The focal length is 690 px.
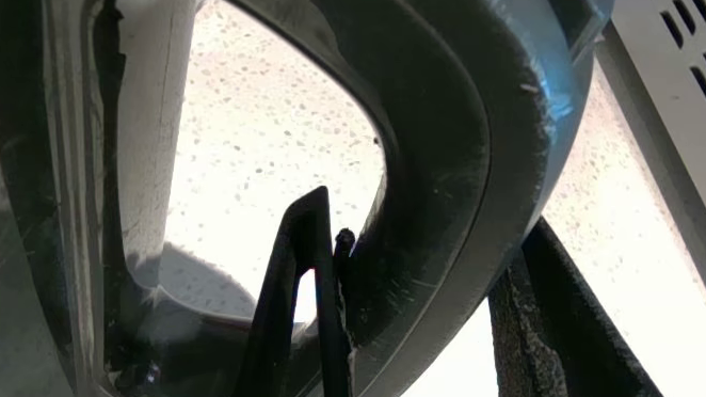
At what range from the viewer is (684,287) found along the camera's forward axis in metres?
0.347

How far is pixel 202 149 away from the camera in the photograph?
30.0 cm

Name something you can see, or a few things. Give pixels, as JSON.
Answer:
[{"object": "handle", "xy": [446, 124]}]

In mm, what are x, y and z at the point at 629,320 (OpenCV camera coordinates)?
(133, 58, 323)

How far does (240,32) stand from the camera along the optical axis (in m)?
0.338

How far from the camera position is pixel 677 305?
0.338 meters

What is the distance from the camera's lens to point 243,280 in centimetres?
27.6

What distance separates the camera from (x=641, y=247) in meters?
0.351

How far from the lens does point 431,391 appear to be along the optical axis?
0.862ft

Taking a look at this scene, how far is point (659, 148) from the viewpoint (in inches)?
15.61
